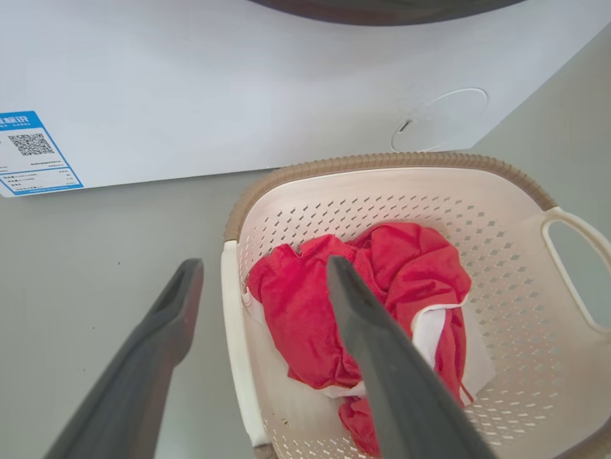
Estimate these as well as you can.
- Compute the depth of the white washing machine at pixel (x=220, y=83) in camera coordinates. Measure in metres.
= 0.270
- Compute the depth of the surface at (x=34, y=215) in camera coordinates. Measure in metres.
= 0.302
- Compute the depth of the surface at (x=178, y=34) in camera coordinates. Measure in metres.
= 0.221
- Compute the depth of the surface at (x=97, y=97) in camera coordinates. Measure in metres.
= 0.241
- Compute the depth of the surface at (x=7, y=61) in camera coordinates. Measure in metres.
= 0.193
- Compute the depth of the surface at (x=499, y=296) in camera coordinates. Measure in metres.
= 0.365
